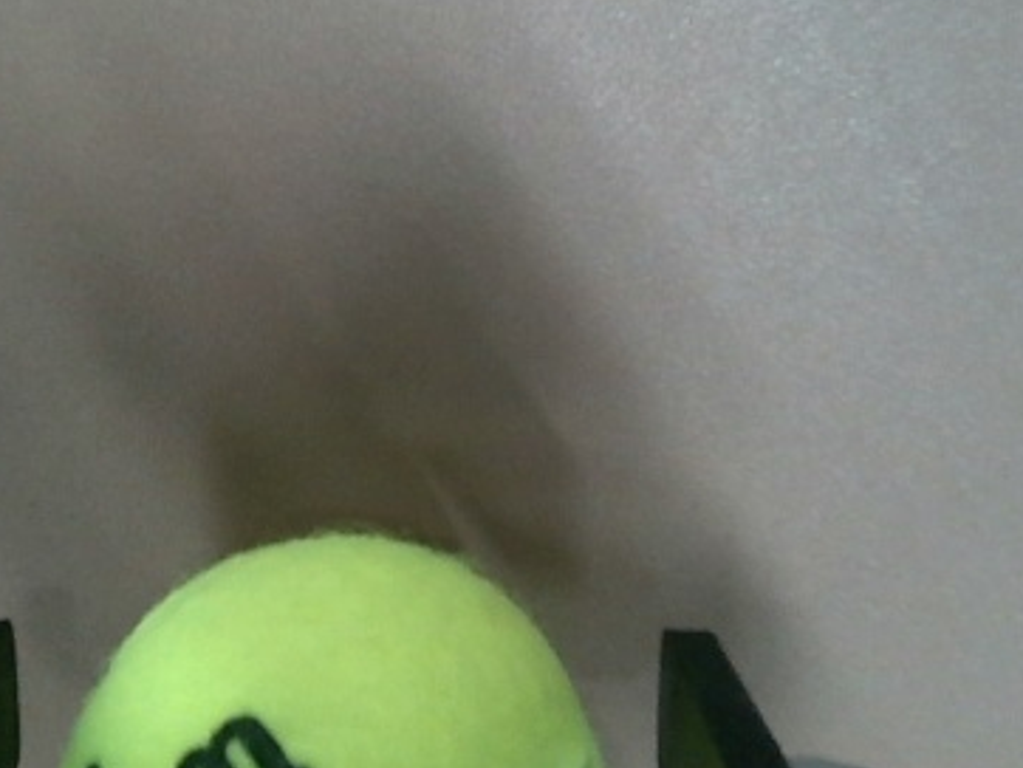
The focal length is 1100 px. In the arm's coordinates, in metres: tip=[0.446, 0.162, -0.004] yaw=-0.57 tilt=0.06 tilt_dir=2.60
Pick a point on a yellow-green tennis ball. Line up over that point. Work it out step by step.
Yellow-green tennis ball: at (334, 741)
Spot straight below the gripper: (347, 656)
Gap right in the image ~ 0.005 m
Gap up in the image ~ 0.016 m (as if seen from straight overhead; perspective puts the point's pixel below the landing spot)
Image right, in the arm's axes = (cos(yaw), sin(yaw)) = (cos(-0.57), sin(-0.57)) = (0.842, -0.540)
Image up, in the arm's axes = (-sin(yaw), cos(yaw)) = (0.540, 0.842)
Move = gap right * image right + gap up * image up = 0.005 * (0.842, -0.540) + 0.016 * (0.540, 0.842) = (0.013, 0.011) m
Goal = tip + move = (0.446, 0.162) + (0.013, 0.011) = (0.459, 0.173) m
Length of the move = sqrt(0.013**2 + 0.011**2) = 0.017 m
Lined up to begin with (within 0.02 m)? 0.017 < 0.02, so yes
